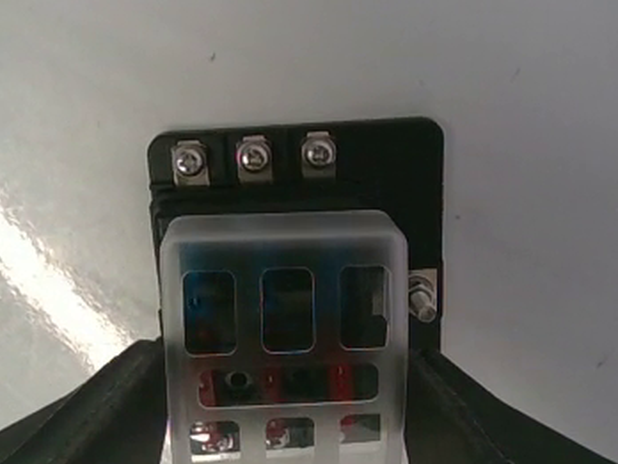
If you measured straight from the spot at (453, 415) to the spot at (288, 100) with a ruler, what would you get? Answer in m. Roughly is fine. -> They're about 0.09 m apart.
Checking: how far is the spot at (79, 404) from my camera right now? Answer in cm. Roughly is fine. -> About 10 cm from the camera.
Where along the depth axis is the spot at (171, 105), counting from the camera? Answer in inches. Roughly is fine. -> 7 in from the camera.
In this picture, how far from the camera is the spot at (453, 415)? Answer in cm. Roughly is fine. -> Somewhere near 10 cm.
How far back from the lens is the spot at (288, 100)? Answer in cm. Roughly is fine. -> 17 cm from the camera.
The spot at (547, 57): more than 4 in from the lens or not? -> Yes.
